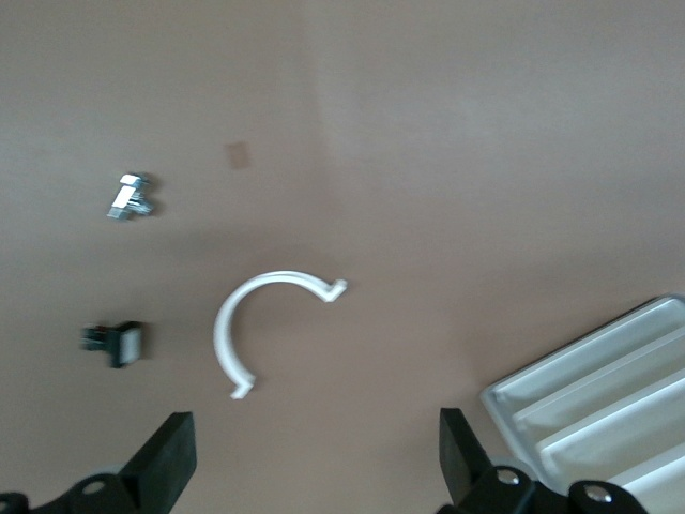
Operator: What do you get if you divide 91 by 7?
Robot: Dividing 91 by 7 gives 13.
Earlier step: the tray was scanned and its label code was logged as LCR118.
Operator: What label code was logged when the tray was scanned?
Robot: LCR118
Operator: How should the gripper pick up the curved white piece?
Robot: Close the fingers gently across the narrow width of its curved band, near the middle of the arc.
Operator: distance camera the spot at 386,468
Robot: Roughly 57 cm from the viewpoint.
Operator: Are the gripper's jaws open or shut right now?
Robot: They're open.
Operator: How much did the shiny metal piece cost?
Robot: Can't tell from the photo.
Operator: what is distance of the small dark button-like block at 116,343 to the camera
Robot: Looks like 49 cm.
